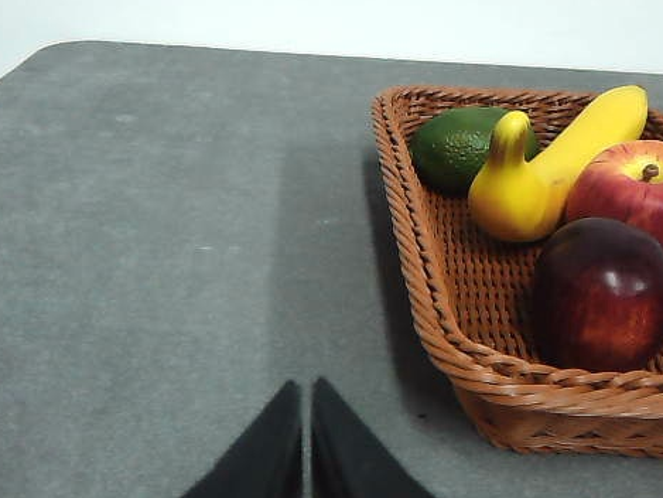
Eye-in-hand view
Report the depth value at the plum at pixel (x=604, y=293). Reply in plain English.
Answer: From the viewpoint of this photo, the plum at pixel (x=604, y=293) is 265 millimetres away.
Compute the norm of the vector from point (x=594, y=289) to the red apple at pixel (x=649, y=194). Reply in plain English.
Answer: The Euclidean distance from point (x=594, y=289) to the red apple at pixel (x=649, y=194) measures 78 millimetres.
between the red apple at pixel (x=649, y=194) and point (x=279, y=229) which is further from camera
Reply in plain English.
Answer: Depth comparison of the red apple at pixel (x=649, y=194) and point (x=279, y=229): the farther is point (x=279, y=229).
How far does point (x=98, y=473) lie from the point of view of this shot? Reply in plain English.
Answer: The distance from the camera to point (x=98, y=473) is 240 millimetres.
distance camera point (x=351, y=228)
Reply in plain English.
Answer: In this image, the depth of point (x=351, y=228) is roughly 402 millimetres.
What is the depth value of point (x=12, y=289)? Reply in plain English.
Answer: Point (x=12, y=289) lies at roughly 325 millimetres from the camera.
